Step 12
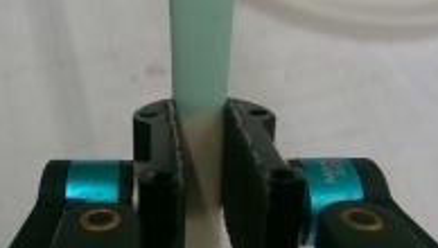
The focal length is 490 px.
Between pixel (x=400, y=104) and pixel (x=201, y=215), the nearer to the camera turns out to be pixel (x=201, y=215).
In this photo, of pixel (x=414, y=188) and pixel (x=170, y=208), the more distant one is pixel (x=414, y=188).
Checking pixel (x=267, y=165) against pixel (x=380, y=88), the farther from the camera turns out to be pixel (x=380, y=88).
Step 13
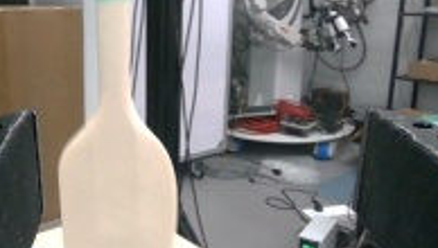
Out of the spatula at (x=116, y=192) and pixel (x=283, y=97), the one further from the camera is pixel (x=283, y=97).
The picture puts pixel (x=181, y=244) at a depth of 0.63 m.
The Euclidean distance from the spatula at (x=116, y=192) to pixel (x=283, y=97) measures 3.11 m.
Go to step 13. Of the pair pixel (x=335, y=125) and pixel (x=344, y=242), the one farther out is pixel (x=335, y=125).
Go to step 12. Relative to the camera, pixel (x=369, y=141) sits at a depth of 0.22 m.
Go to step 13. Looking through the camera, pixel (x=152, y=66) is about 1.35 m away.
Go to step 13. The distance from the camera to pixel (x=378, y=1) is 3.35 m.
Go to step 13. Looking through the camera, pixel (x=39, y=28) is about 1.86 m away.
